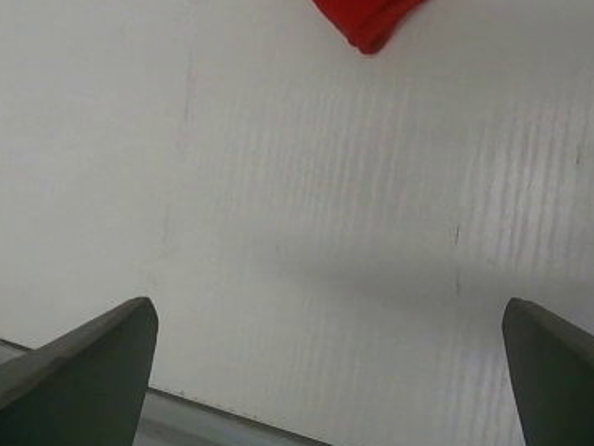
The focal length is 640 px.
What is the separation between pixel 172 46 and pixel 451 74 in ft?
0.40

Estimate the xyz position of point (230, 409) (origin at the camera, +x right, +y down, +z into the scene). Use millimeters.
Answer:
(-27, 78, 265)

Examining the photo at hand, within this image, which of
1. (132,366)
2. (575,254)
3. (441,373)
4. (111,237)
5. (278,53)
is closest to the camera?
(132,366)

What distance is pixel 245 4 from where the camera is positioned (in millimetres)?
258

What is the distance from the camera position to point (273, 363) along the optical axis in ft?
0.84

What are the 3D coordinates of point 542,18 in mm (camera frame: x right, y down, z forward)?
(82, -68, 209)

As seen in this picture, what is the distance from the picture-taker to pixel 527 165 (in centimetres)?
21.2

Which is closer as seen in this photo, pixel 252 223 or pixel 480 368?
pixel 480 368

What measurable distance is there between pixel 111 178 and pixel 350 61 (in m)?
0.12

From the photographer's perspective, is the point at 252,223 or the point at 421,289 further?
the point at 252,223

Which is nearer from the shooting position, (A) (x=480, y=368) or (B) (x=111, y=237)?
(A) (x=480, y=368)

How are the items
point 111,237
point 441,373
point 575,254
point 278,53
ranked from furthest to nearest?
1. point 111,237
2. point 278,53
3. point 441,373
4. point 575,254

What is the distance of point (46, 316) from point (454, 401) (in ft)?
0.65

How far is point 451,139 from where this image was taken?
0.22m

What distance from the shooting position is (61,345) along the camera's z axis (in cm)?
11.3

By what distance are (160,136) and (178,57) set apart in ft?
0.11

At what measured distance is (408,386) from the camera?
0.23m

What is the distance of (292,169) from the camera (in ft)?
0.82

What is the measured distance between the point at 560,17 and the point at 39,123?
0.23m

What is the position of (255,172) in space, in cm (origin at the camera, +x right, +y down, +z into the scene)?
(-1.6, -2.0, 25.8)

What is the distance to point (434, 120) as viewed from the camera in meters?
0.23

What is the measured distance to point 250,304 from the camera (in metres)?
0.26

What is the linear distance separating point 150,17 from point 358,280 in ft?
0.48
